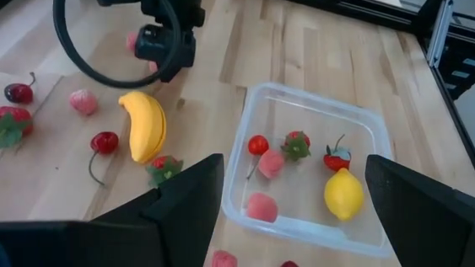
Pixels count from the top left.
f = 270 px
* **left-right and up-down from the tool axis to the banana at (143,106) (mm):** 156 to the left, then 37 down
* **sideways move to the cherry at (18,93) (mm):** 286 to the left
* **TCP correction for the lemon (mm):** 66 to the right, then 121 down
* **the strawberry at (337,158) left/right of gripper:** right
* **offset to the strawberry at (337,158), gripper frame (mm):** 69 to the right, then 103 down, then 197 forward
